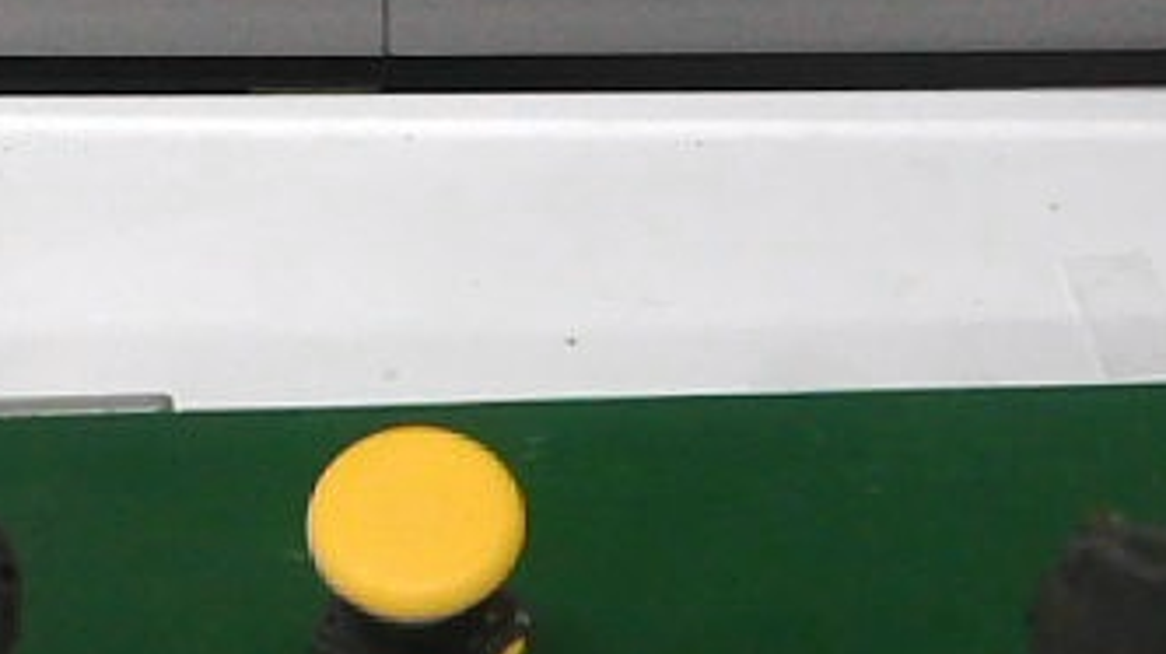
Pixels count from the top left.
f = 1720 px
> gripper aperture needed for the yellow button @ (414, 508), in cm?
Around 3.9 cm, I'd say.
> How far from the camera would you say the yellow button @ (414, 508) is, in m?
Roughly 0.314 m from the viewpoint.
